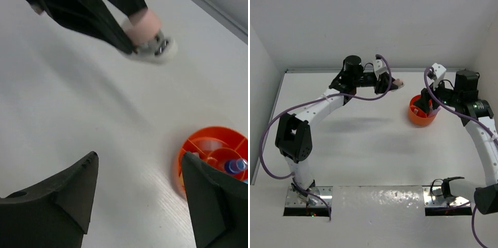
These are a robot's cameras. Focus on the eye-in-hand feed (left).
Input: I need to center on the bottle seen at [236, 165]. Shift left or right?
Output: right
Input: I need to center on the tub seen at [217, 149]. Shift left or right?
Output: right
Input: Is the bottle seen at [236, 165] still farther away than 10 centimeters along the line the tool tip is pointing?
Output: no
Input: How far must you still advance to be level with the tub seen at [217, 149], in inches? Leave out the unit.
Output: 4.3
